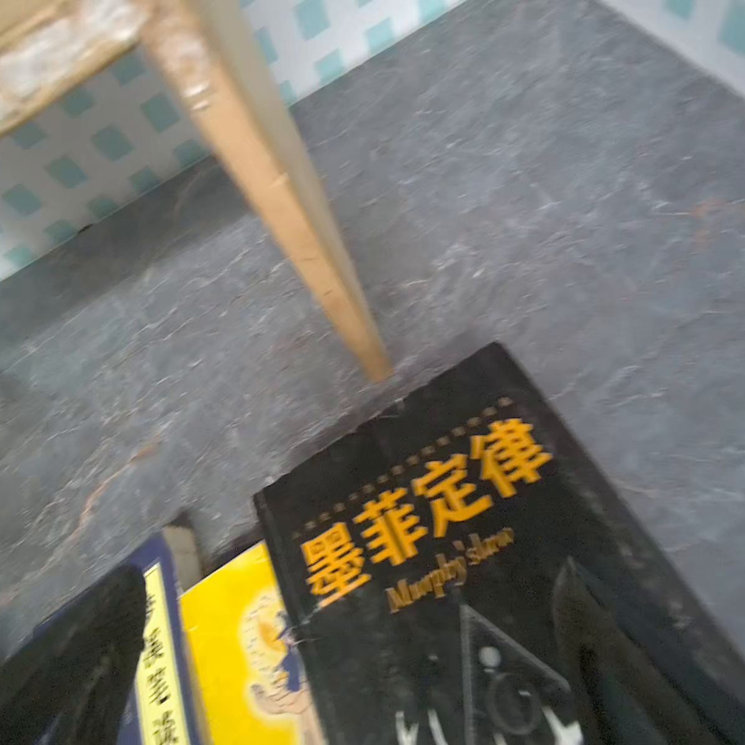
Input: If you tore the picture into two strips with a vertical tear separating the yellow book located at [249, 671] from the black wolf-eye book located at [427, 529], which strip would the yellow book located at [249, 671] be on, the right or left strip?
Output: left
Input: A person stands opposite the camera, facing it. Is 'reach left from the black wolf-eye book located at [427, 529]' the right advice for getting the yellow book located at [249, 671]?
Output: no
